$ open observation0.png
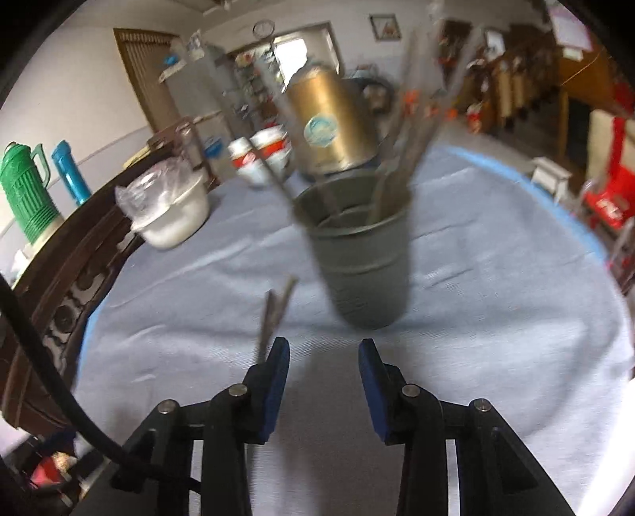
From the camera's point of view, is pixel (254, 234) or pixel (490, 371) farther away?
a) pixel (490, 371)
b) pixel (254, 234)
b

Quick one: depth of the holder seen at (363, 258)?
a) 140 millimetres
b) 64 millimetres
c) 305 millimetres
a

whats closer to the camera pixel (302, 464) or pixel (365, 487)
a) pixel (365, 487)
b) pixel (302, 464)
a

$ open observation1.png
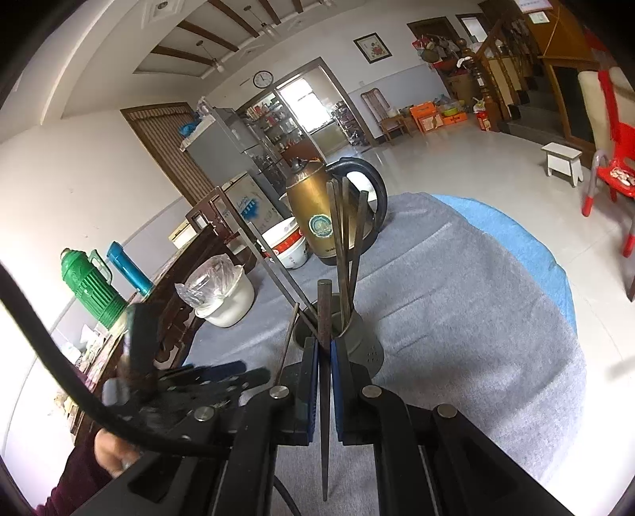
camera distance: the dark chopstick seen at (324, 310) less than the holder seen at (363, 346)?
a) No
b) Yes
b

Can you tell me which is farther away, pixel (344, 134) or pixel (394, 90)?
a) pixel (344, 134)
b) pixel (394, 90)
a

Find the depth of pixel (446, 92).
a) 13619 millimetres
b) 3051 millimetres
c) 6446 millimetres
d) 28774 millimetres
b

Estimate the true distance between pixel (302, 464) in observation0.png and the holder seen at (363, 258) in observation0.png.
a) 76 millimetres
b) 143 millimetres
b

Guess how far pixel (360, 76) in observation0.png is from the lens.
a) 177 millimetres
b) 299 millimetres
b

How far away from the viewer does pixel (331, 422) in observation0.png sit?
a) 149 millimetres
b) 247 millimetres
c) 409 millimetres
a

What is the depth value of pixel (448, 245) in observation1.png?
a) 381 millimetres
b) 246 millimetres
a

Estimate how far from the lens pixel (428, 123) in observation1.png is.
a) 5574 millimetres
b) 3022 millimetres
b

